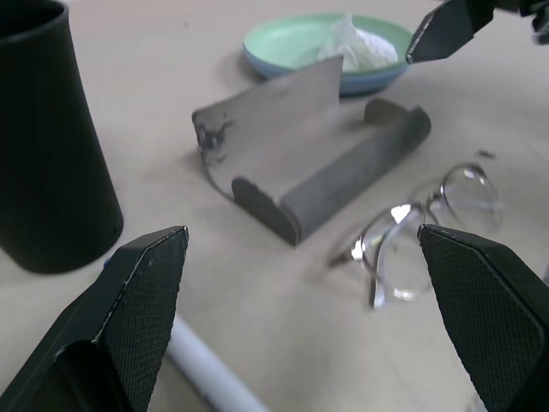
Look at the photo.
1. From where this photo was taken, how far away is the spot at x=147, y=272?
[A] 0.074 metres
[B] 0.150 metres
[C] 0.303 metres
[D] 0.036 metres
[A]
2. Taking 0.2 metres as the threshold, is the crumpled tissue at x=356, y=48 beyond it from the camera?
[A] No
[B] Yes
[B]
3. Range to the spot at x=167, y=173?
[A] 0.380 metres
[B] 0.240 metres
[C] 0.602 metres
[B]
4. Looking at this photo, what's the depth of the spot at x=373, y=393?
[A] 0.138 metres
[B] 0.090 metres
[A]
